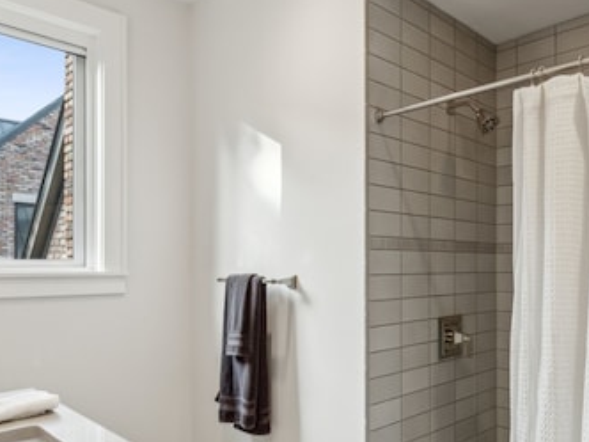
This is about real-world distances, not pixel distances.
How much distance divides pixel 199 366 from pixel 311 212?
1.13m

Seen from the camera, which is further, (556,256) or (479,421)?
(479,421)

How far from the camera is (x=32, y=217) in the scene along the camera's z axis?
245cm

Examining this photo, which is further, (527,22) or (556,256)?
(527,22)

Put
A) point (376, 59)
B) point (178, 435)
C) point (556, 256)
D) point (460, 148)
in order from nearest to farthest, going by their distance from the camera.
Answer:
point (556, 256) → point (376, 59) → point (460, 148) → point (178, 435)

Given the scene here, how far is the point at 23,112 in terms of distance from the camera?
2.46m

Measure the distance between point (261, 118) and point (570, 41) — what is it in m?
1.37

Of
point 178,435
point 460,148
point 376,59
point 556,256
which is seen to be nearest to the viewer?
point 556,256

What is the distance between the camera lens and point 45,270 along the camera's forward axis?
233 centimetres

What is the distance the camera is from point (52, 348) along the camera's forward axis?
7.46 ft

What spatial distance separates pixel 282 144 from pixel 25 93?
1.19 metres

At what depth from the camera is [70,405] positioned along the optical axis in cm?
229

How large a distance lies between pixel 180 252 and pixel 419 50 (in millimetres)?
1487

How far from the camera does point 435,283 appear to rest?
202 centimetres

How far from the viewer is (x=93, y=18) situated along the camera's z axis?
2.48m

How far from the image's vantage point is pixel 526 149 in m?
1.39

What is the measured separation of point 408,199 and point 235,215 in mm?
830

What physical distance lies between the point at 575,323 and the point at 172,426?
2.02 meters

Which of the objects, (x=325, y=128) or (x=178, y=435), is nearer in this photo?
(x=325, y=128)

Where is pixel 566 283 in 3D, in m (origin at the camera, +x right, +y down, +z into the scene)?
(0.71, 0.16, 1.26)

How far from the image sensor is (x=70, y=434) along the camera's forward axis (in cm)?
134

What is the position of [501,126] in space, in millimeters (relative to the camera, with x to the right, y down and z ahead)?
(987, -442, 2388)

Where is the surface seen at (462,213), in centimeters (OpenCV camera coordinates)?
(74, -3, 219)
